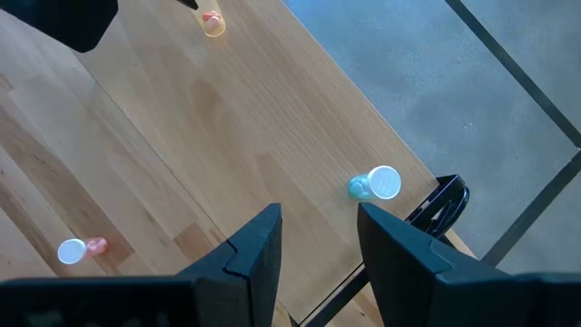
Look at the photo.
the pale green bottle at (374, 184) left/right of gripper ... right
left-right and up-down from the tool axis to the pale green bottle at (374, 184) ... right by 4.9 cm; down by 3.9 cm
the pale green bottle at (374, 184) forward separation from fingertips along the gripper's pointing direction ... 11.2 cm
